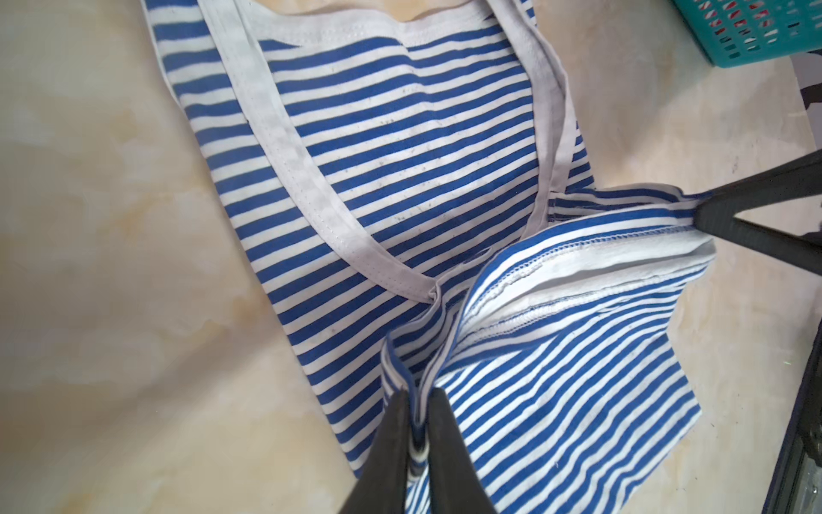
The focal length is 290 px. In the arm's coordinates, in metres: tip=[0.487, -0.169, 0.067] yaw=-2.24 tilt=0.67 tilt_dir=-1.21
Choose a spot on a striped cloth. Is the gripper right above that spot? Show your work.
Striped cloth: at (449, 264)
Going straight down, the gripper lands at: (370, 370)
Error right in the picture ≈ 0.046 m
Error up in the picture ≈ 0.049 m
Picture right, in the arm's axes = (cos(yaw), sin(yaw)) = (cos(-2.24), sin(-2.24)) = (-0.620, -0.784)
Picture up, in the arm's axes = (-sin(yaw), cos(yaw)) = (0.784, -0.620)
Move = error right × picture right + error up × picture up = 0.046 × (-0.620, -0.784) + 0.049 × (0.784, -0.620) = (0.010, -0.066) m
New position = tip + move = (0.487, -0.169) + (0.010, -0.066) = (0.497, -0.235) m
Length of the move = √(0.010² + (-0.066)²) = 0.067 m
Lined up (within 0.02 m)? 0.067 ≥ 0.02, so no
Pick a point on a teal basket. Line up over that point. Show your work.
Teal basket: at (743, 31)
Going straight down, the gripper lands at: (370, 370)
Error right in the picture ≈ 0.351 m
Error up in the picture ≈ 0.259 m
Picture right, in the arm's axes = (cos(yaw), sin(yaw)) = (cos(-2.24), sin(-2.24)) = (-0.620, -0.784)
Picture up, in the arm's axes = (-sin(yaw), cos(yaw)) = (0.784, -0.620)
Move = error right × picture right + error up × picture up = 0.351 × (-0.620, -0.784) + 0.259 × (0.784, -0.620) = (-0.015, -0.436) m
New position = tip + move = (0.487, -0.169) + (-0.015, -0.436) = (0.472, -0.605) m
Length of the move = √((-0.015)² + (-0.436)²) = 0.436 m
Lined up to begin with (within 0.02 m)? 0.436 ≥ 0.02, so no
